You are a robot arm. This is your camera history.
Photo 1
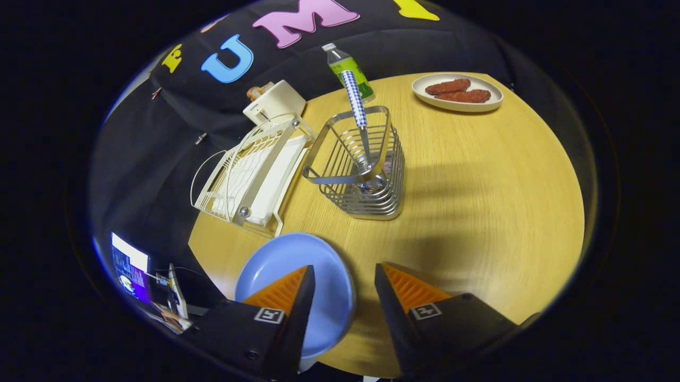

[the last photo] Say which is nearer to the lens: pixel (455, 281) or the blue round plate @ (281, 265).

Pixel (455, 281).

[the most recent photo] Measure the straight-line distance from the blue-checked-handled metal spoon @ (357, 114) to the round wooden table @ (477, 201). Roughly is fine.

About 17 cm.

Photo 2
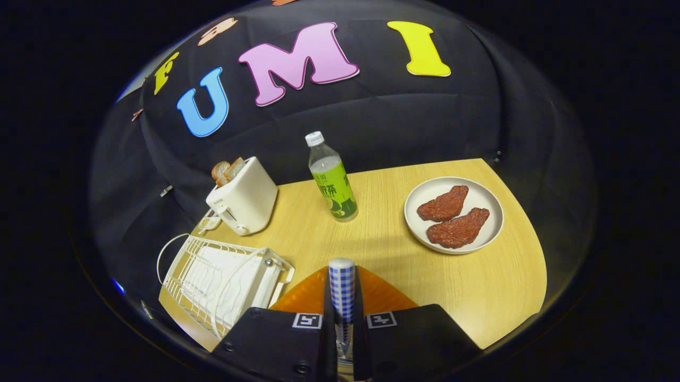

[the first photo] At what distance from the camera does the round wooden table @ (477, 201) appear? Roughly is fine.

About 15 cm.

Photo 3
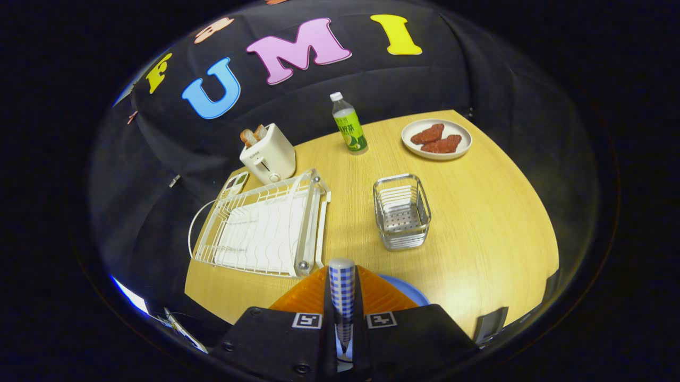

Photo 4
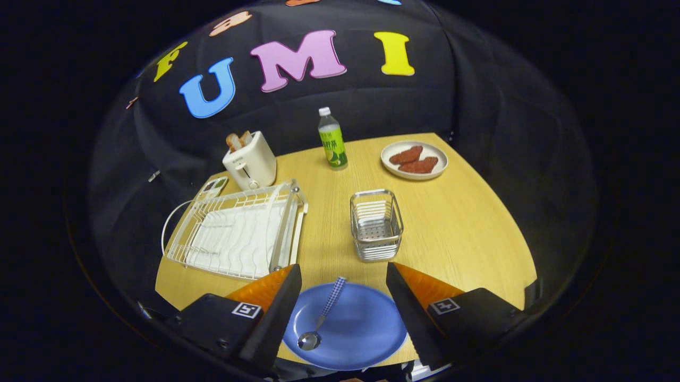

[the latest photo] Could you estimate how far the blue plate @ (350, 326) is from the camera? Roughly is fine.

About 19 cm.

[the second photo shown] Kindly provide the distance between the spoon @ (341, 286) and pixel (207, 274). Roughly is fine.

About 49 cm.

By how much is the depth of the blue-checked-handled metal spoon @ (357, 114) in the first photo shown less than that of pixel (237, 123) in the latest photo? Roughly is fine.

44 cm.

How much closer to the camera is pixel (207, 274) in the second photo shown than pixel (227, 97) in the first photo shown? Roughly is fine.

28 cm.

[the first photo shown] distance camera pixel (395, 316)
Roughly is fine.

About 7 cm.

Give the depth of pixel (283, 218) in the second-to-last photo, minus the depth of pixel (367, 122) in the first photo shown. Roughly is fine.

10 cm.

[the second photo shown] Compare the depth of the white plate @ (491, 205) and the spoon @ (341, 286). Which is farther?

The white plate.

